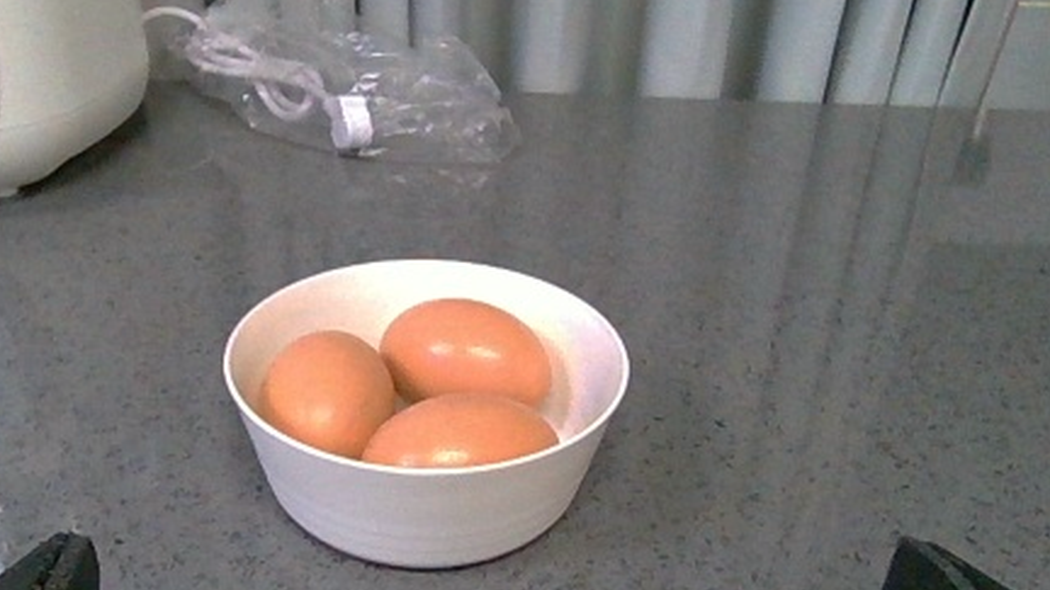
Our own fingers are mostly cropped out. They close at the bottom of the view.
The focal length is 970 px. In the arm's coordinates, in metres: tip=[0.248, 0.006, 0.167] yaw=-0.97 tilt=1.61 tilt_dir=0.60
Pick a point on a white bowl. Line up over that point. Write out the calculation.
White bowl: at (407, 518)
Where the gripper would land: below the picture
Offset right in the picture ≈ -0.007 m
Offset up in the picture ≈ 0.124 m
Picture right, in the arm's axes = (cos(yaw), sin(yaw)) = (cos(-0.97), sin(-0.97)) = (0.565, -0.825)
Picture up, in the arm's axes = (-sin(yaw), cos(yaw)) = (0.825, 0.565)
Move = offset right * picture right + offset up * picture up = -0.007 * (0.565, -0.825) + 0.124 * (0.825, 0.565) = (0.098, 0.076) m
Goal = tip + move = (0.248, 0.006) + (0.098, 0.076) = (0.346, 0.082) m
Length of the move = sqrt(0.098^2 + 0.076^2) = 0.124 m
Lined up before moving (within 0.02 m)? 0.124 >= 0.02, so no
